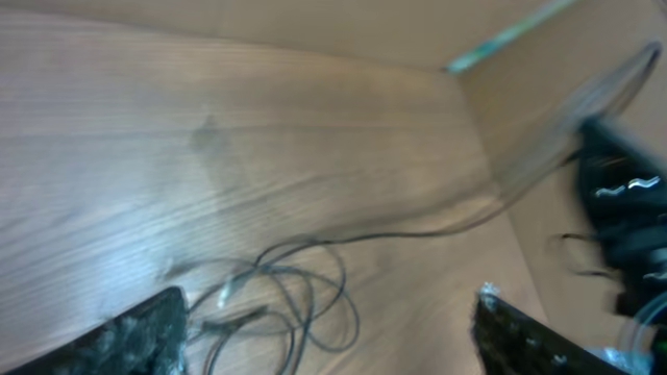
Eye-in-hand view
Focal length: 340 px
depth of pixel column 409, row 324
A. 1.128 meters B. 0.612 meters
B.

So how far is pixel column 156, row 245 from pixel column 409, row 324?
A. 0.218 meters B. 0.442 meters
B.

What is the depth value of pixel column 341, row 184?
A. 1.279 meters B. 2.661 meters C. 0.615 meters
C.

